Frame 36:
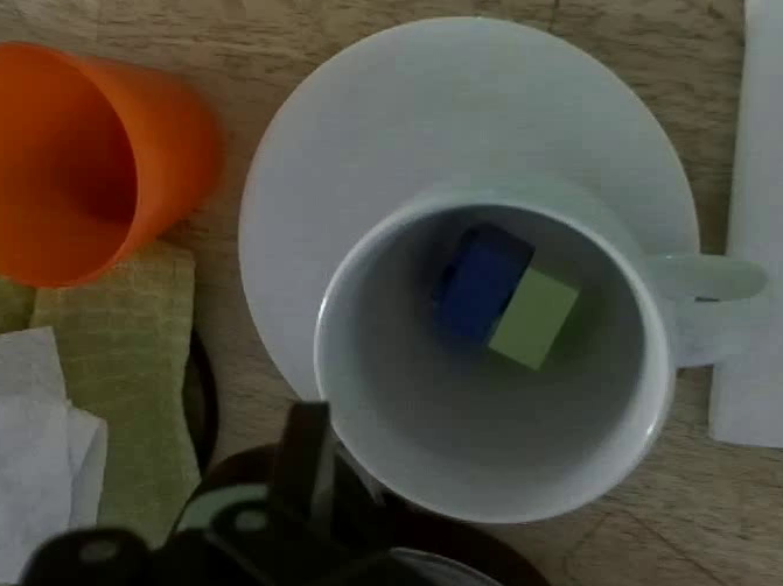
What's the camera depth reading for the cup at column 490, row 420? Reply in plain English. 28 centimetres or so.
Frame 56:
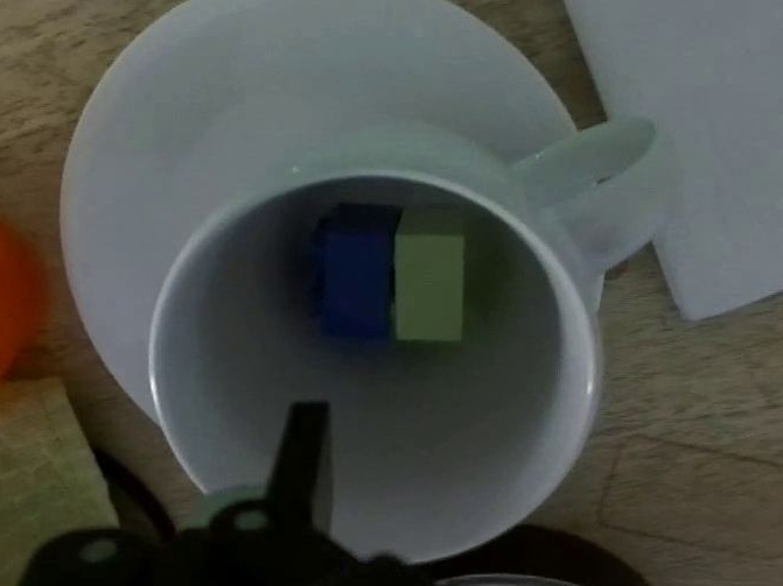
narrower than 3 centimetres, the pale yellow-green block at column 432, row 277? Yep
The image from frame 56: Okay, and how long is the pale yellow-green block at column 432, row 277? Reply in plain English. It's 4 centimetres long.
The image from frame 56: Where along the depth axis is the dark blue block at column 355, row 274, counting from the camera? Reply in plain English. About 24 centimetres.
